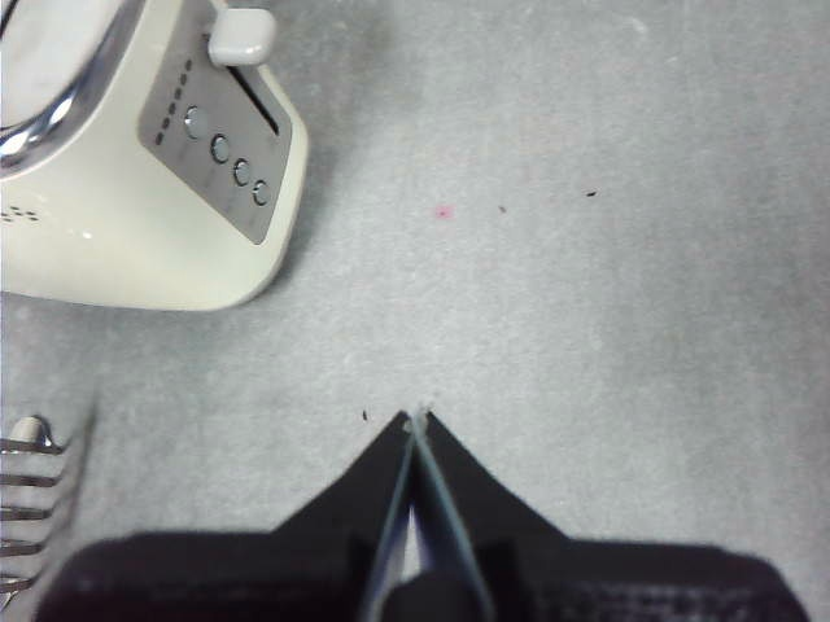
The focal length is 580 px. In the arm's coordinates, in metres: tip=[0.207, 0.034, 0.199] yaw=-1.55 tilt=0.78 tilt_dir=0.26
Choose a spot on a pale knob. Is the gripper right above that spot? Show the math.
Pale knob: pixel (241, 35)
Going straight down, the gripper lands at: (503, 491)
Error right in the picture ≈ -0.092 m
Error up in the picture ≈ 0.180 m
Picture right, in the arm's axes = (cos(yaw), sin(yaw)) = (cos(-1.55), sin(-1.55)) = (0.021, -1.000)
Picture up, in the arm's axes = (-sin(yaw), cos(yaw)) = (1.000, 0.021)
Move = error right · picture right + error up · picture up = -0.092 · (0.021, -1.000) + 0.180 · (1.000, 0.021) = (0.178, 0.096) m
Target = tip + move = (0.207, 0.034) + (0.178, 0.096) = (0.385, 0.130) m
Distance to move = √(0.178² + 0.096²) = 0.202 m
Lined up (within 0.02 m)? 0.202 ≥ 0.02, so no
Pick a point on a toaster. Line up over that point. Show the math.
Toaster: pixel (143, 195)
Going straight down, the gripper lands at: (503, 491)
Error right in the picture ≈ -0.134 m
Error up in the picture ≈ 0.110 m
Picture right, in the arm's axes = (cos(yaw), sin(yaw)) = (cos(-1.55), sin(-1.55)) = (0.021, -1.000)
Picture up, in the arm's axes = (-sin(yaw), cos(yaw)) = (1.000, 0.021)
Move = error right · picture right + error up · picture up = -0.134 · (0.021, -1.000) + 0.110 · (1.000, 0.021) = (0.107, 0.136) m
Target = tip + move = (0.207, 0.034) + (0.107, 0.136) = (0.314, 0.170) m
Distance to move = √(0.107² + 0.136²) = 0.173 m
Lined up before the move (within 0.02 m)? 0.173 ≥ 0.02, so no
